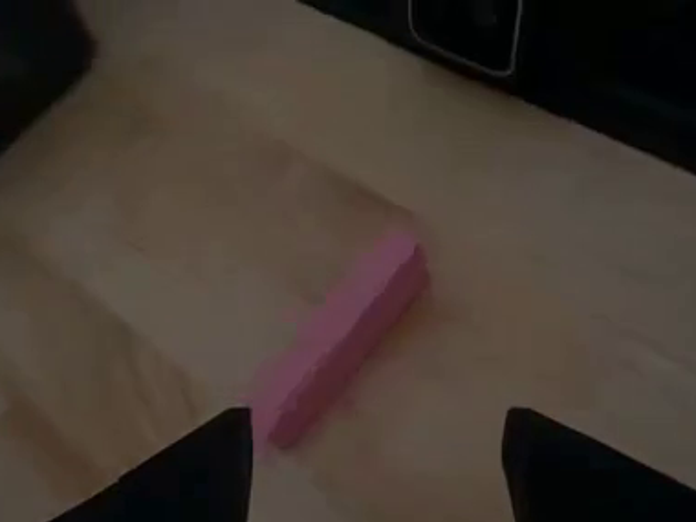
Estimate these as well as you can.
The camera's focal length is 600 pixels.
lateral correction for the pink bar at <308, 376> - left
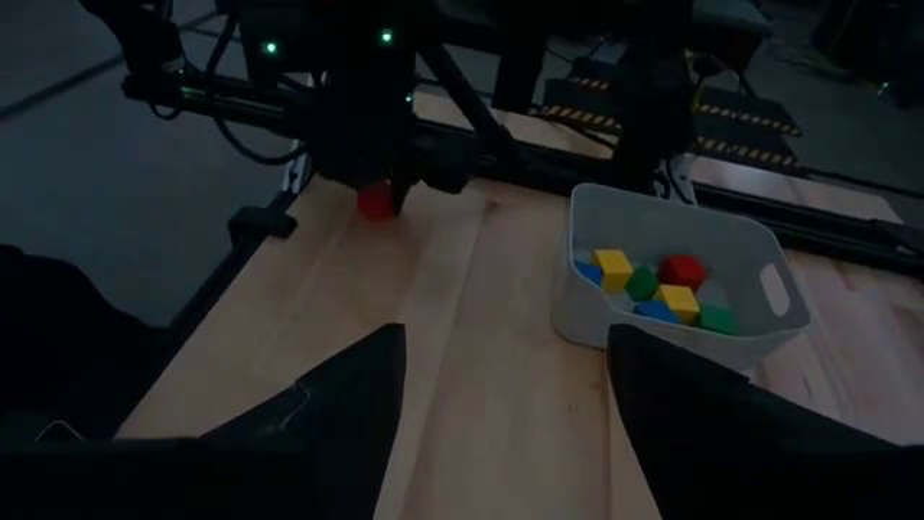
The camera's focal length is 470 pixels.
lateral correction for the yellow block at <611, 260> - right
